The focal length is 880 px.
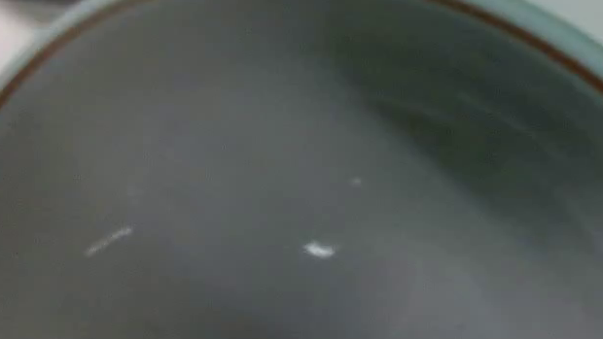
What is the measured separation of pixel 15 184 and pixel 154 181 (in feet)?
0.071

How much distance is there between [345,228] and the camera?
14.5 centimetres

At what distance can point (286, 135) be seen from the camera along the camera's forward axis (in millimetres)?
140

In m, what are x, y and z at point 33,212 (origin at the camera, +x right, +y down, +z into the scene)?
(-0.043, 0.007, 0.154)

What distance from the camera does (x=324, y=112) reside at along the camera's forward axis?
0.136m

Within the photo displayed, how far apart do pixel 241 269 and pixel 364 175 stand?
0.029m

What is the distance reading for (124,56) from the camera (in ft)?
0.452

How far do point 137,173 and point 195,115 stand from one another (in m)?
0.016

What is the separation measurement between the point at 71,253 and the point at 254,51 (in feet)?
0.167

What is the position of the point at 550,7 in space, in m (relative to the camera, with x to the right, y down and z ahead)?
(0.088, -0.058, 0.308)

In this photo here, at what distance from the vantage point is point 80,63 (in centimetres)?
13.9

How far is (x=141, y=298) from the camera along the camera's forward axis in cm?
15.8

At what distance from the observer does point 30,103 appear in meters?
0.144

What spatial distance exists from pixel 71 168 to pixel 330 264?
0.145 feet

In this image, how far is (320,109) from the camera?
0.136 meters

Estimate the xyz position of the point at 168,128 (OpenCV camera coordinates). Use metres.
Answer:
(-0.021, -0.006, 0.145)

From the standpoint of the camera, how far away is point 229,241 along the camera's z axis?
5.99 inches
